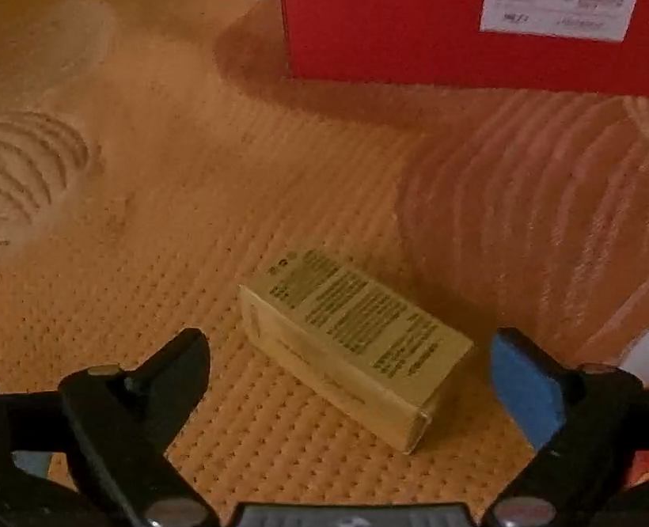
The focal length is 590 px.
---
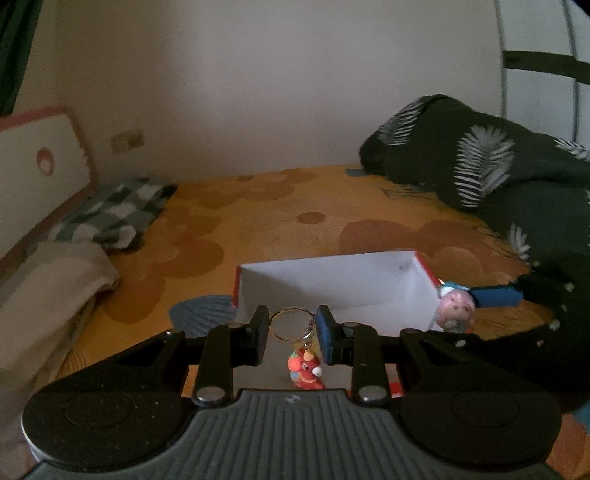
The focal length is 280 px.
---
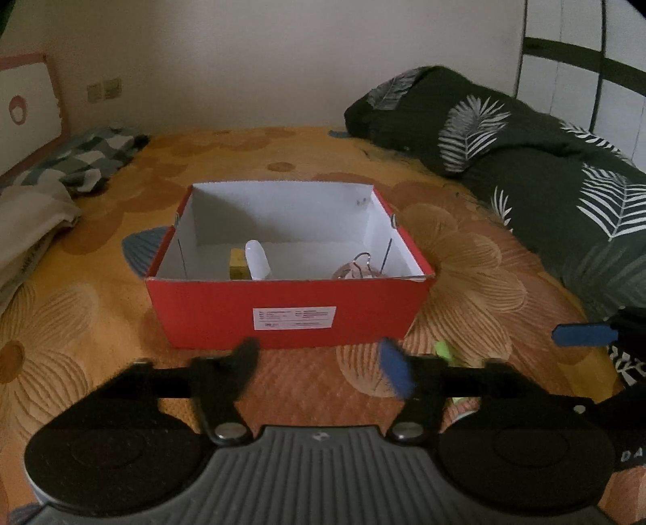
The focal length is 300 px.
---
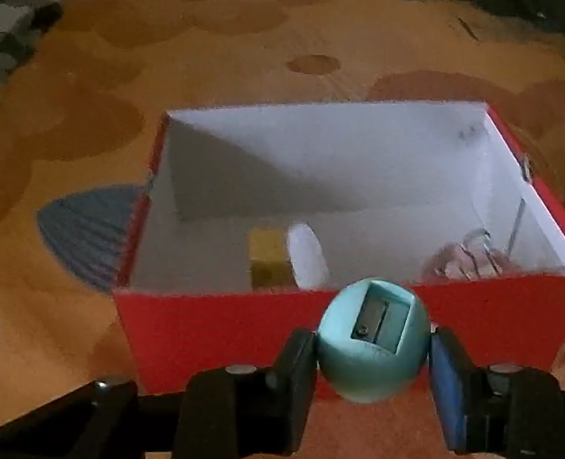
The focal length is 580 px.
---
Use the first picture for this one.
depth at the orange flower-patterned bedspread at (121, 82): 324 mm.
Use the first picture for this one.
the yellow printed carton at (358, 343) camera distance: 173 mm.
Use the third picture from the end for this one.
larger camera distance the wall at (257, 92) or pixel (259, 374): The wall at (257, 92).
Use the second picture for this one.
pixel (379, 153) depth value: 975 mm.
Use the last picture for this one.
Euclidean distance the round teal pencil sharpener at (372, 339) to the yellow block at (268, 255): 240 mm.
